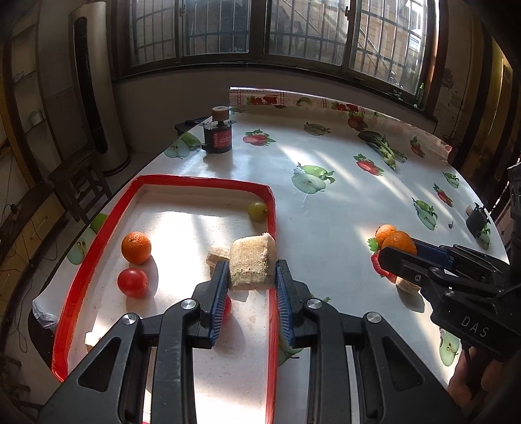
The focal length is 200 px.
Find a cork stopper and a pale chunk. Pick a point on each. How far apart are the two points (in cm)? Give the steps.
Cork stopper: pixel (219, 112), depth ~ 33.9 cm
Pale chunk: pixel (252, 255), depth ~ 11.0 cm
Gap across the image ~ 22.0 cm
Depth gap = 33.9 - 11.0 = 22.9 cm
Total distance = sqrt(gap across the image**2 + depth gap**2) = sqrt(22.0**2 + 22.9**2) = 31.8 cm
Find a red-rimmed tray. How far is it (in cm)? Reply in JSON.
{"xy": [160, 186], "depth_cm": 28.2}
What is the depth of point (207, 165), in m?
0.362
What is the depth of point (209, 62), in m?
1.193
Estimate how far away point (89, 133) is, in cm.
125.7
